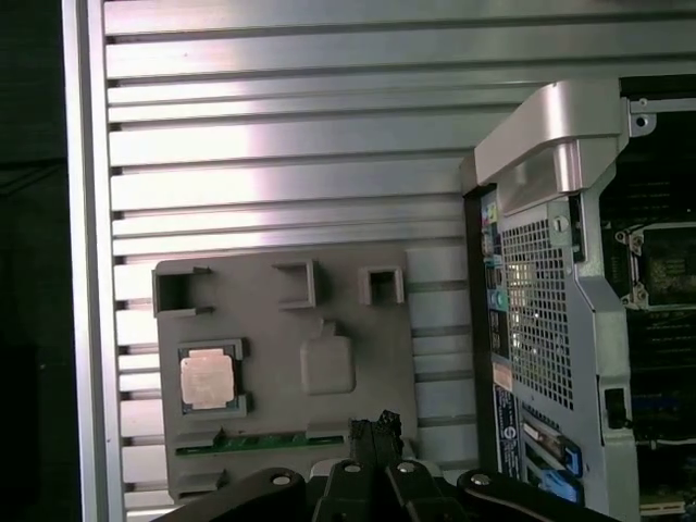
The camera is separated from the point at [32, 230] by 47.7 inches.
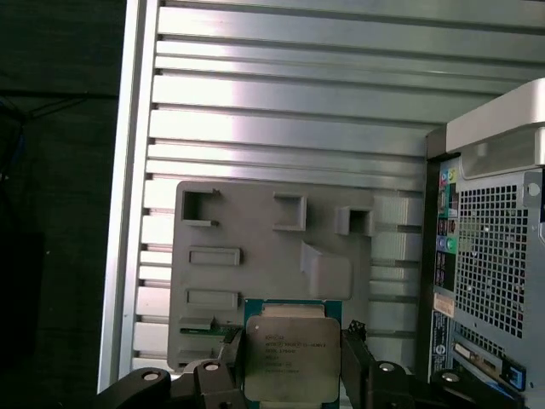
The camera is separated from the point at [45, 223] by 47.6 inches.
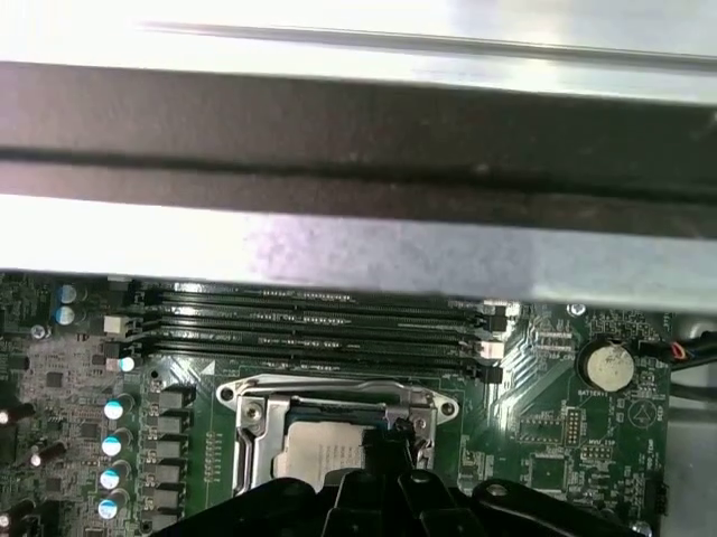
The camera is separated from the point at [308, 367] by 7.5 inches.
